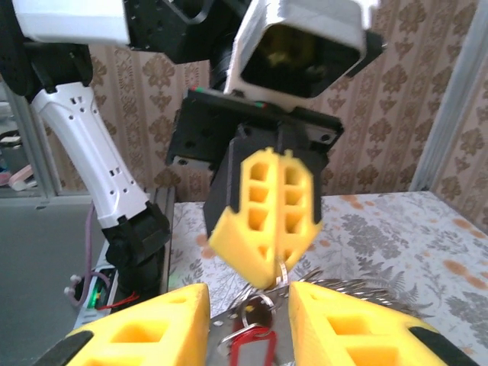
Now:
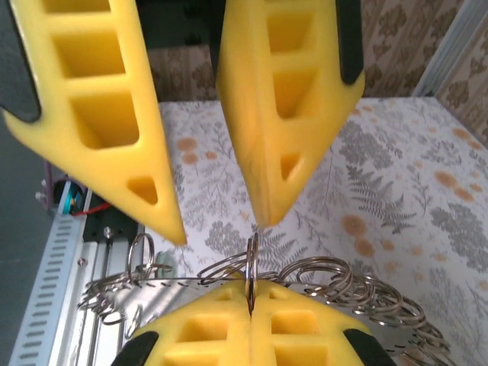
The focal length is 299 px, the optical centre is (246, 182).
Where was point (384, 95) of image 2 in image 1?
[383, 191]
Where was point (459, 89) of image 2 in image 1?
[451, 183]
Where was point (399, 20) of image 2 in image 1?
[385, 129]
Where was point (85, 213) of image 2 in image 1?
[109, 306]
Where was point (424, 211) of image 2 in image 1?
[440, 300]
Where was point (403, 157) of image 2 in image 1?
[410, 247]
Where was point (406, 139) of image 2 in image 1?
[409, 229]
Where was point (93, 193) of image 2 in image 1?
[118, 286]
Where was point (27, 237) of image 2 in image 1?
[51, 332]
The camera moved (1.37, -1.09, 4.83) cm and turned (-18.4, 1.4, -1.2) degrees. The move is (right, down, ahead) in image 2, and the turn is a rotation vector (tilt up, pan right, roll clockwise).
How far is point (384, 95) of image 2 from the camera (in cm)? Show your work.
Match in image 1: (383, 191)
Lens distortion: small
With the camera's turn undone = (383, 191) rotated by (18.4, -1.4, 1.2) degrees = (380, 96)
Disparity in x = 380 - 384 = -4 px, too small to triangulate
Estimated depth ≈ 83.5 cm
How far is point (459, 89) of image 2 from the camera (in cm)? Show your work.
Match in image 1: (451, 183)
Lens distortion: small
With the camera's turn undone = (451, 183) rotated by (18.4, -1.4, 1.2) degrees = (451, 89)
Disparity in x = 451 - 459 = -8 px, too small to triangulate
Estimated depth ≈ 74.4 cm
